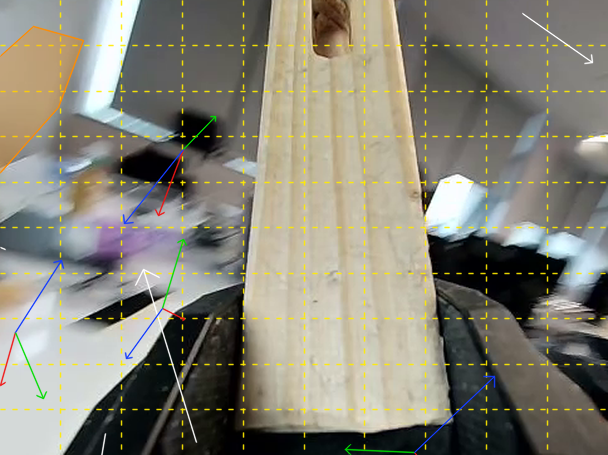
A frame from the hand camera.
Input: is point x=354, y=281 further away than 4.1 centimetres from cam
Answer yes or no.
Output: yes
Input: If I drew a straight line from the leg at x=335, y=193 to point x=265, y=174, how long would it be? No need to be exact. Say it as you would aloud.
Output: two centimetres
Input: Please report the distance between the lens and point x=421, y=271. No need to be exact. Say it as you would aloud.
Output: eight centimetres
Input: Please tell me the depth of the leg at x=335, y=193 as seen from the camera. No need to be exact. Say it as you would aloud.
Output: nine centimetres
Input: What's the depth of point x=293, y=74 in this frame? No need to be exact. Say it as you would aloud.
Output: ten centimetres
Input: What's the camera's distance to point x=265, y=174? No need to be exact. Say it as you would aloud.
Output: nine centimetres
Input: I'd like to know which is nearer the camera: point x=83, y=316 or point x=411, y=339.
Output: point x=411, y=339
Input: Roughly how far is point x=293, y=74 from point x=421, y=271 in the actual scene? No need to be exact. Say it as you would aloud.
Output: six centimetres
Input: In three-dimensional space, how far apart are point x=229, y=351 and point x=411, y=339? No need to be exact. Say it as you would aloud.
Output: four centimetres
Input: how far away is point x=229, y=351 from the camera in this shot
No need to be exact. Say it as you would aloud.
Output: seven centimetres
